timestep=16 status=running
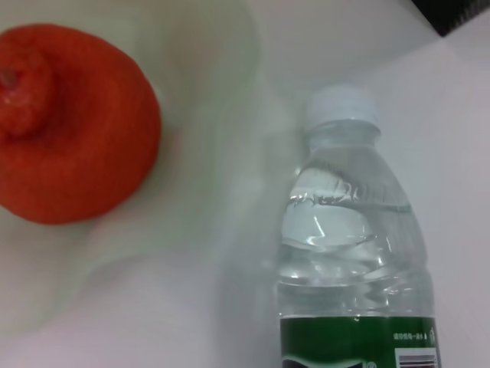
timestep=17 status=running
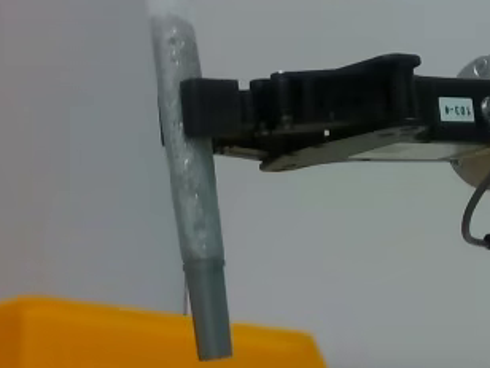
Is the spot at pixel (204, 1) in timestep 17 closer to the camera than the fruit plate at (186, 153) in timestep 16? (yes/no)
No
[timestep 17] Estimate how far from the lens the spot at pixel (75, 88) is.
Approximately 74.0 centimeters
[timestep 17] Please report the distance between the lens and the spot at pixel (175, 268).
Approximately 90.5 centimeters
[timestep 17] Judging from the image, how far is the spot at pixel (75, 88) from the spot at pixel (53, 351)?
Approximately 25.0 centimeters
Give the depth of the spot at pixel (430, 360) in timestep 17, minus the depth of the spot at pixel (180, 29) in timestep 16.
61.1 centimeters
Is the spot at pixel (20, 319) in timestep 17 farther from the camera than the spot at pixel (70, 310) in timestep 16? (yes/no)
Yes
